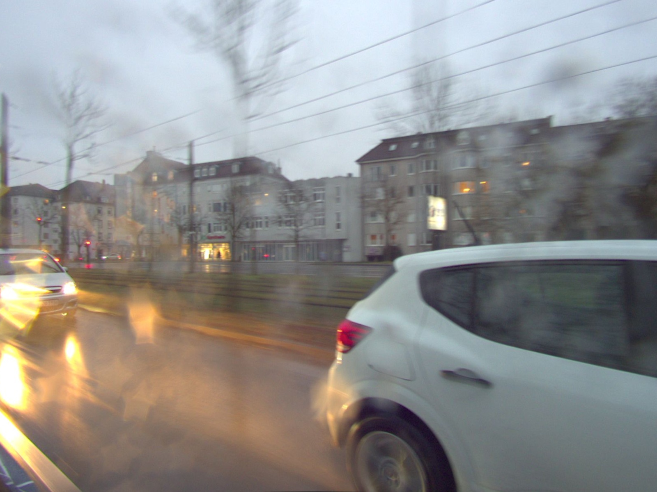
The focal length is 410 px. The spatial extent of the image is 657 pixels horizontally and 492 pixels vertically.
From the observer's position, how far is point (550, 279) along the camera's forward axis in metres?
1.87

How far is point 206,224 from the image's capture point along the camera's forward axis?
6935cm

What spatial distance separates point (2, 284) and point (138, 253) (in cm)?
6498

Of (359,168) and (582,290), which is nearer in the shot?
(582,290)

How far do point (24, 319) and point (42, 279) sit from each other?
0.92 meters

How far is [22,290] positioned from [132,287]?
299 inches

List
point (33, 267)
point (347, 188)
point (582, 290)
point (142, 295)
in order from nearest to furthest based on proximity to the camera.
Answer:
point (582, 290) < point (33, 267) < point (142, 295) < point (347, 188)

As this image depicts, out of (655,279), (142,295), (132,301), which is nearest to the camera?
(655,279)

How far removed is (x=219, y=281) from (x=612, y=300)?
60.7ft

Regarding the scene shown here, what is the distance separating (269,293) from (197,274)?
13.5 m

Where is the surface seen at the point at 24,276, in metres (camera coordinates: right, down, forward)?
(-6.96, 0.68, 9.15)

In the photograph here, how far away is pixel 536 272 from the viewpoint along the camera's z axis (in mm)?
1904

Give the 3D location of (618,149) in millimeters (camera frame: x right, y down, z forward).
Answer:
(15207, -4926, 21978)

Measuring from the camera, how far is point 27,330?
29.4 ft

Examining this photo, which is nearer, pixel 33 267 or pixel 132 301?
pixel 33 267

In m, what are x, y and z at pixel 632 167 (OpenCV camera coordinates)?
(16.83, -4.22, 23.18)

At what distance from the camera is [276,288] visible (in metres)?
15.1

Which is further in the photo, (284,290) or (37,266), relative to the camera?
(284,290)

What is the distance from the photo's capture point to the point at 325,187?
178 ft

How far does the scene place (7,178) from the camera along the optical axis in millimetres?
18053

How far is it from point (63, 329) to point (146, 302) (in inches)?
74.8

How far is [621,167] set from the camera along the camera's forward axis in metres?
23.6

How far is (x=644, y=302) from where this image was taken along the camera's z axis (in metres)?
1.60
